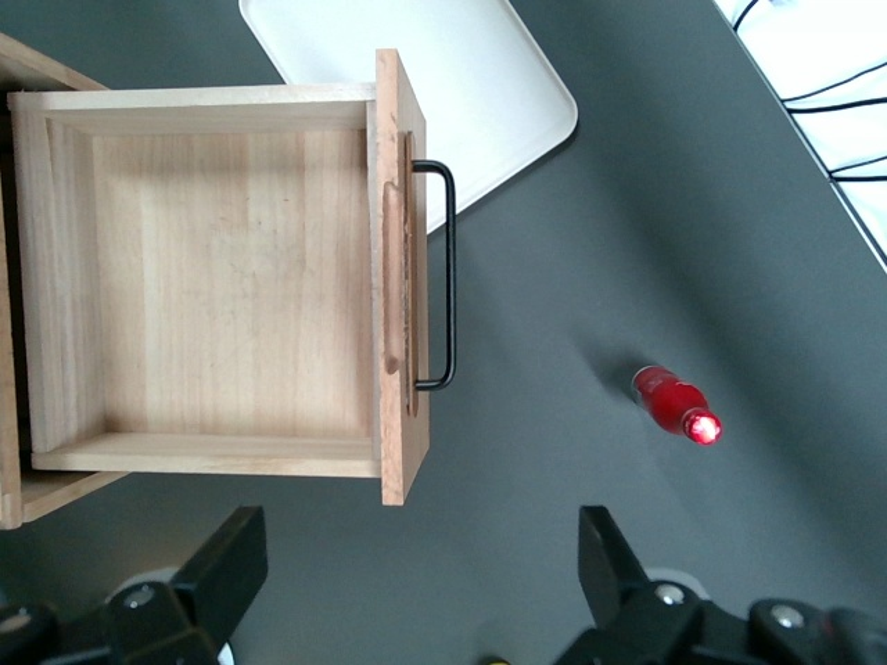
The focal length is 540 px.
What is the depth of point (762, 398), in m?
0.619
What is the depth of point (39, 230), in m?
0.417
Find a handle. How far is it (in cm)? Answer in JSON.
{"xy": [420, 165], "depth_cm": 38.6}
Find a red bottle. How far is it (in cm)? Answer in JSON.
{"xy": [672, 401], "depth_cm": 50.1}
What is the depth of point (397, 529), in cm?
68.7
